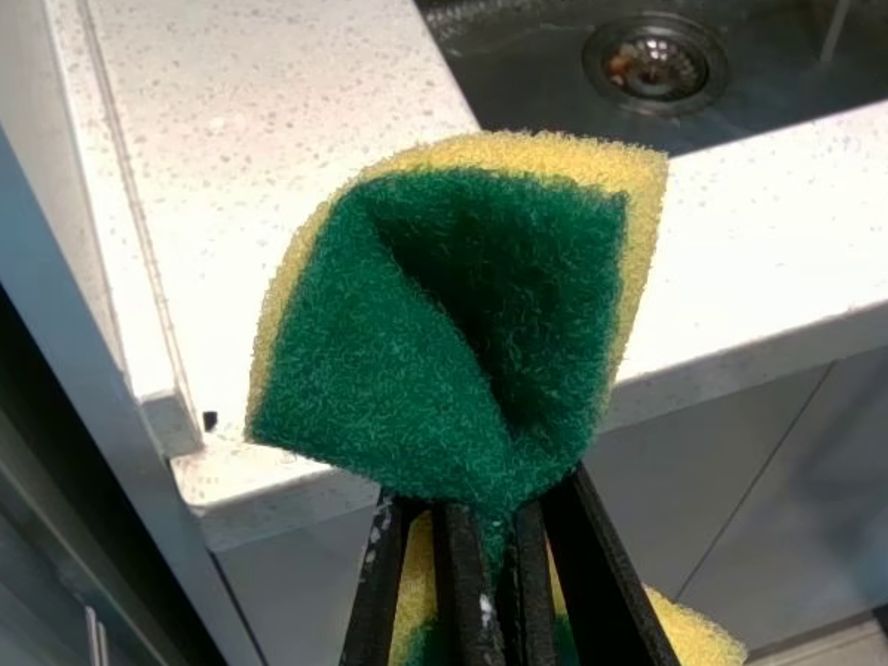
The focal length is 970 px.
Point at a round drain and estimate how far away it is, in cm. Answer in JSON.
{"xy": [655, 66], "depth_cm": 78.5}
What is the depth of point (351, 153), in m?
0.419
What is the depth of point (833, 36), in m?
0.761
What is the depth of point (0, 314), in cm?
27.6
